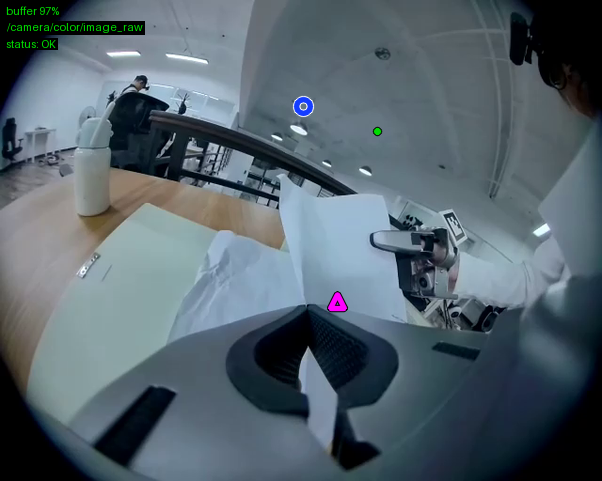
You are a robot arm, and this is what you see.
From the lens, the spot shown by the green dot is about 3362 mm away.
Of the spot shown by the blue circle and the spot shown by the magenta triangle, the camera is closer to the spot shown by the magenta triangle.
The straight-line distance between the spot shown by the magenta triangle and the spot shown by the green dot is 5118 mm.
